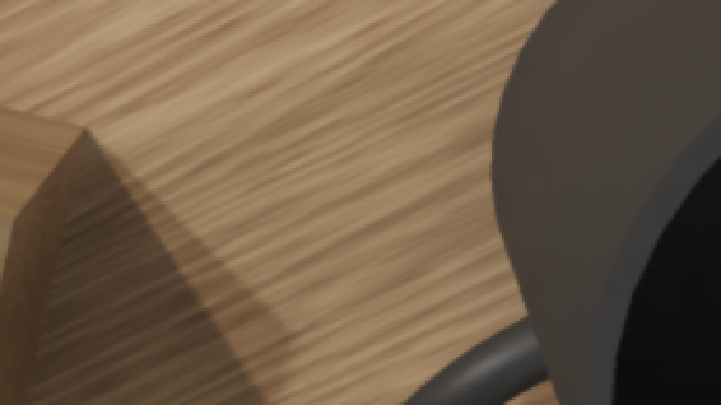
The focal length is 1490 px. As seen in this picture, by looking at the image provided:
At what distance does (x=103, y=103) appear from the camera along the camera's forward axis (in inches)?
9.21

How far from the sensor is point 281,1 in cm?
23.0

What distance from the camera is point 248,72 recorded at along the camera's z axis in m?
0.23

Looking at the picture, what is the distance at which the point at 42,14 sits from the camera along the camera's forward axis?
230 millimetres

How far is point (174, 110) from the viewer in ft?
0.77

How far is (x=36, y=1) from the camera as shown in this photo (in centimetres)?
23.0
